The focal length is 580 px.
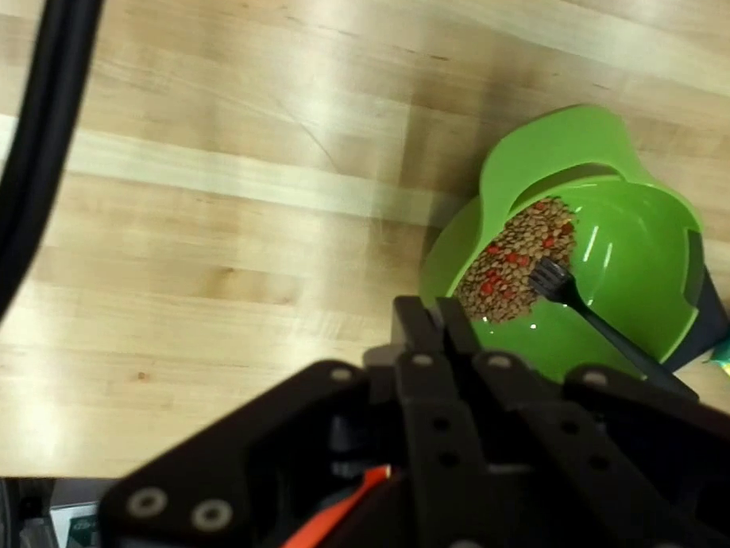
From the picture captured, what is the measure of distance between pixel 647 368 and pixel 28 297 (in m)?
0.427

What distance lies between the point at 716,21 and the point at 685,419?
0.390 meters

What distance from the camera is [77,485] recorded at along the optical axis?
4.477ft

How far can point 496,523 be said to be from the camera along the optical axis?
75 millimetres

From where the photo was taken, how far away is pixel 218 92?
0.334 m

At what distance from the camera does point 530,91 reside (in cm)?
38.9

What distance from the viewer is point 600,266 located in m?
0.452

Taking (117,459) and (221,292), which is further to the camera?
(117,459)

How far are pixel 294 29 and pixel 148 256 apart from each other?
0.552ft

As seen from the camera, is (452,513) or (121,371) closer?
(452,513)

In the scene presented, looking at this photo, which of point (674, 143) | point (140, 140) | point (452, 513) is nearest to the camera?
point (452, 513)

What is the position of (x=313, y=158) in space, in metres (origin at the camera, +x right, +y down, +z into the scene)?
(-0.033, -0.073, 0.370)

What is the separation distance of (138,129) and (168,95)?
0.027 meters

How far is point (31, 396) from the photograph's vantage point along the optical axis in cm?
40.0

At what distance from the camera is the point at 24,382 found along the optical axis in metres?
0.393

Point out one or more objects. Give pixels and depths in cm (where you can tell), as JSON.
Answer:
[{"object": "green bowl", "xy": [643, 231], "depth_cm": 41.6}, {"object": "black fork", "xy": [600, 325], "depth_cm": 44.5}, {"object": "black cable", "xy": [16, 214]}]

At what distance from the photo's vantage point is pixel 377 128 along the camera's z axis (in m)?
0.373

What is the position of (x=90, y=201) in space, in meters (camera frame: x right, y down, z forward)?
(-0.167, -0.044, 0.345)
